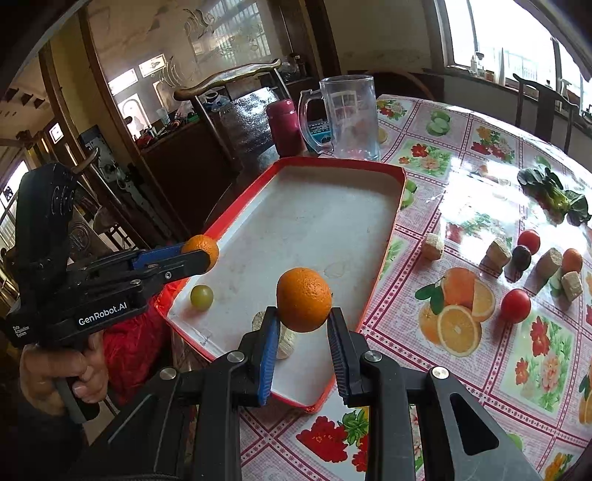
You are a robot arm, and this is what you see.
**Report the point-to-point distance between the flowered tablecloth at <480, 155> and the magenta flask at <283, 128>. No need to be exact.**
41cm

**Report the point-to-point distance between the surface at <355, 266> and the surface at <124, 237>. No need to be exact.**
237cm

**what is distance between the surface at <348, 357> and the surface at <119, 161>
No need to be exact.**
124cm

